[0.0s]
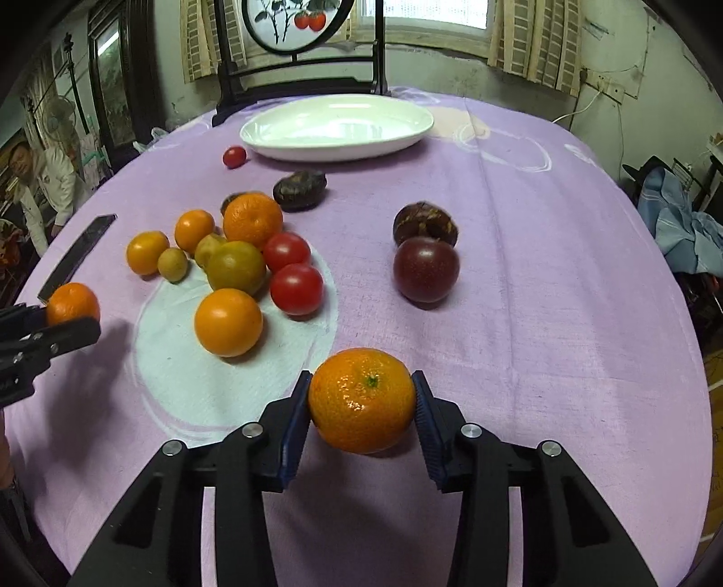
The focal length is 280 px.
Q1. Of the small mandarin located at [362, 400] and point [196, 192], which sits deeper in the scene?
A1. point [196, 192]

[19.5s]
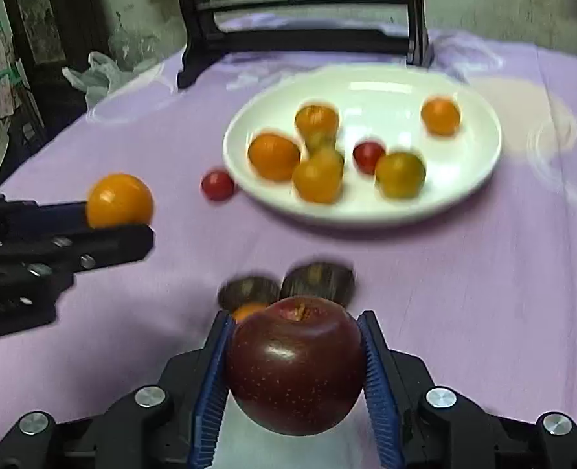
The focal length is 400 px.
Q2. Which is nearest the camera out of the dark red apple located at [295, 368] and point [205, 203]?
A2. the dark red apple located at [295, 368]

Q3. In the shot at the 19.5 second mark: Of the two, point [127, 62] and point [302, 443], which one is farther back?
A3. point [127, 62]

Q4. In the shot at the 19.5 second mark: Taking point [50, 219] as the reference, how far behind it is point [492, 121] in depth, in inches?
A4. about 5.7 in

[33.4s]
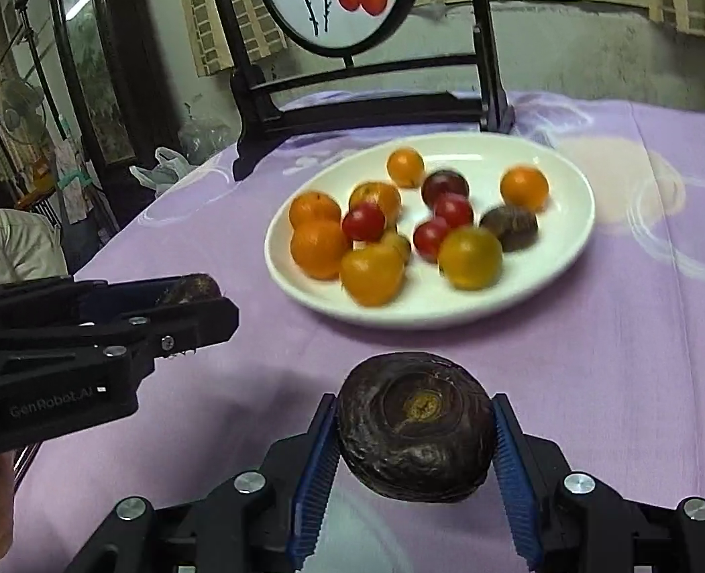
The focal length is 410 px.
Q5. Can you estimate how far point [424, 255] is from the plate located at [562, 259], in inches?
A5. about 3.8 in

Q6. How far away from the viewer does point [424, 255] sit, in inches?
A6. about 11.1 in

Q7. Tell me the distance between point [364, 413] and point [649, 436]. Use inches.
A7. about 6.0 in

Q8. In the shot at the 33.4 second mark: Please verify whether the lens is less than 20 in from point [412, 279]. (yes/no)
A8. yes

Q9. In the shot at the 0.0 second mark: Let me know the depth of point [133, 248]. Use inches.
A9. about 6.5 in

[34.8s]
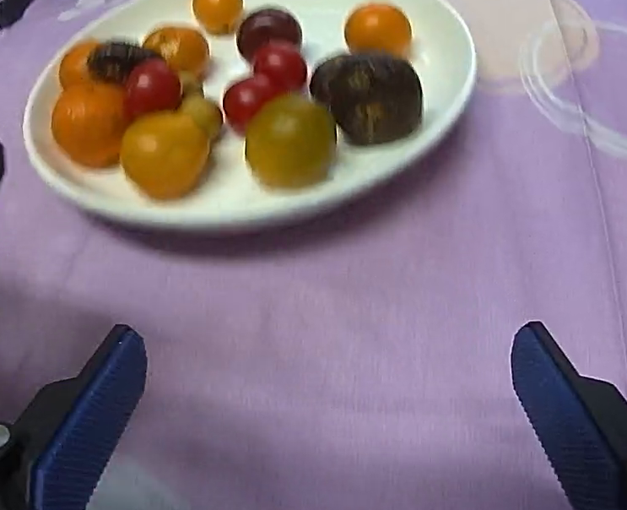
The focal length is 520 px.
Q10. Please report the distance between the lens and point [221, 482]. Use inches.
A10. about 6.4 in

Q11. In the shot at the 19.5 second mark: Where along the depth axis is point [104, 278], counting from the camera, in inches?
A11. about 12.2 in

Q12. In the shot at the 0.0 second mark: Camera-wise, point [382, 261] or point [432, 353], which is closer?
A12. point [432, 353]

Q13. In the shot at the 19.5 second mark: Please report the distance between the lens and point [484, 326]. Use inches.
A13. about 8.8 in

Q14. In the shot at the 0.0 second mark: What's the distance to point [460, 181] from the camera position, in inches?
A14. about 9.8 in

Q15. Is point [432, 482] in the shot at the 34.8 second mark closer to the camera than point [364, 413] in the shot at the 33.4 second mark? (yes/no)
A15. no

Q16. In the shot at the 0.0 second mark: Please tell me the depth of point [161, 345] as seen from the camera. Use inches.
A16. about 5.8 in

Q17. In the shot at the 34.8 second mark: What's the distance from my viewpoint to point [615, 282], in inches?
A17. about 7.4 in

